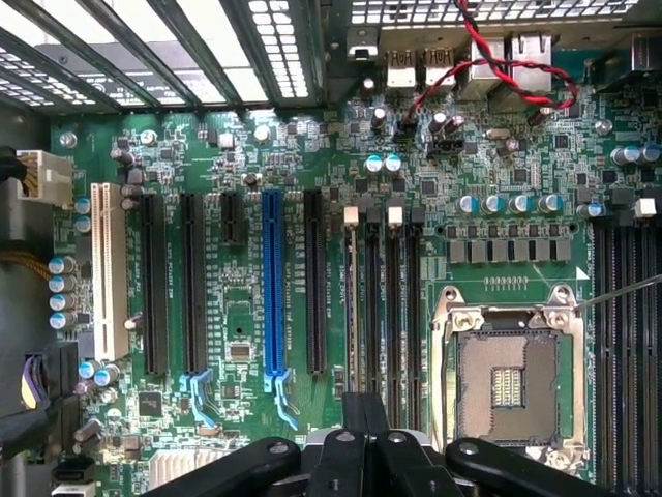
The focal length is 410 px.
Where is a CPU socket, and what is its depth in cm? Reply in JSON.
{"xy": [507, 377], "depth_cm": 20.3}
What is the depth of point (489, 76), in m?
0.176
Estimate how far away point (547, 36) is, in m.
0.172
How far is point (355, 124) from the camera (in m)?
0.205
